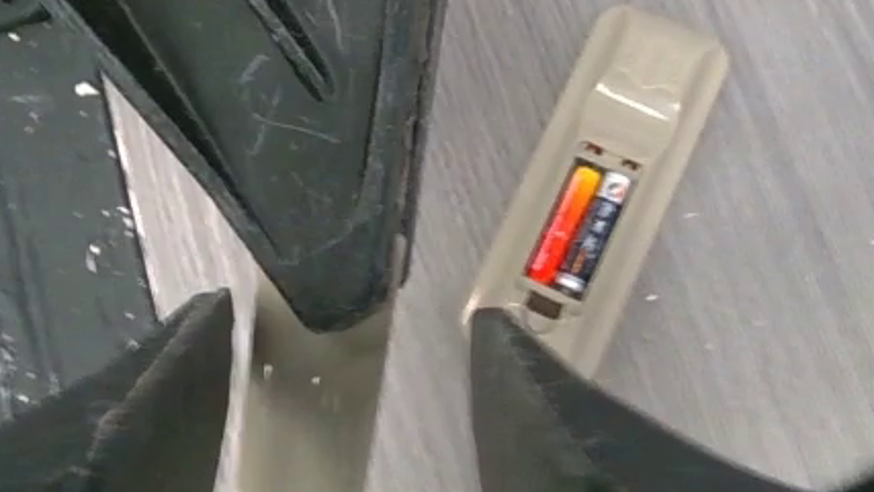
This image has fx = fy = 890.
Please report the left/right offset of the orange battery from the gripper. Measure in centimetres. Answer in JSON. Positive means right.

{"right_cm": 7.7}

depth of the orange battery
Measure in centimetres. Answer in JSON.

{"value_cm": 29.8}

